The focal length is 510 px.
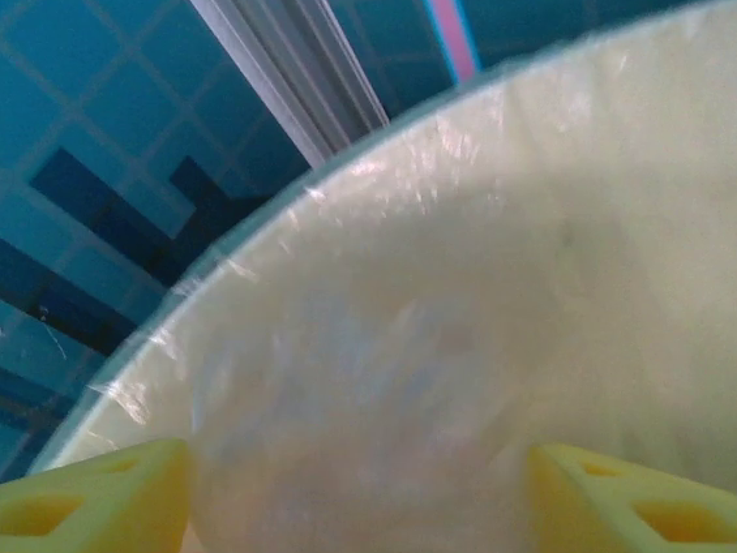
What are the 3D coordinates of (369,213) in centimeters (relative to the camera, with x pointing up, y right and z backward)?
(1.4, 0.0, -11.4)

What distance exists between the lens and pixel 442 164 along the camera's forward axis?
0.111 m

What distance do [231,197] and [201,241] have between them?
2.9cm

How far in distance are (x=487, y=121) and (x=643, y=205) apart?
4.5 cm

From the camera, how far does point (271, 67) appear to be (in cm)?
25.7

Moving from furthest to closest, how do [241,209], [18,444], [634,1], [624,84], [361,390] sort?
[241,209] → [18,444] → [634,1] → [361,390] → [624,84]

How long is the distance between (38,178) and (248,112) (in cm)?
10.7

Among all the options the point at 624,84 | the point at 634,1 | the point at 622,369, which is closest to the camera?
the point at 624,84

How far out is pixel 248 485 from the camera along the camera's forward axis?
119 mm

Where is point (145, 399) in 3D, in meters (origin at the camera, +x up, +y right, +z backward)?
(-0.026, -0.047, -0.104)

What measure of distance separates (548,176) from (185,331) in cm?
8.7

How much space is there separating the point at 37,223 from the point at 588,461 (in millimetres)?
212

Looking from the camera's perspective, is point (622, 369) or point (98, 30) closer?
point (622, 369)

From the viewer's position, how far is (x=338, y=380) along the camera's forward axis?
127 millimetres

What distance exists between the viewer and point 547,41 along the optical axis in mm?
213

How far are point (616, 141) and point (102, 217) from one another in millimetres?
202

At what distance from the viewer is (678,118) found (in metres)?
0.103

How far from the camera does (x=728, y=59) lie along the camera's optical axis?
9.4 centimetres

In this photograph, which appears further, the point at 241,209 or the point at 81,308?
the point at 241,209

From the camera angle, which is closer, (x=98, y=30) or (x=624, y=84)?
(x=624, y=84)

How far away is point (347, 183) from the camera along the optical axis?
4.27 inches

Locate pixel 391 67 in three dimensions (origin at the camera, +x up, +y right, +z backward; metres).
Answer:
(0.109, 0.012, -0.265)

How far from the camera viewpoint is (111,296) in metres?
0.229
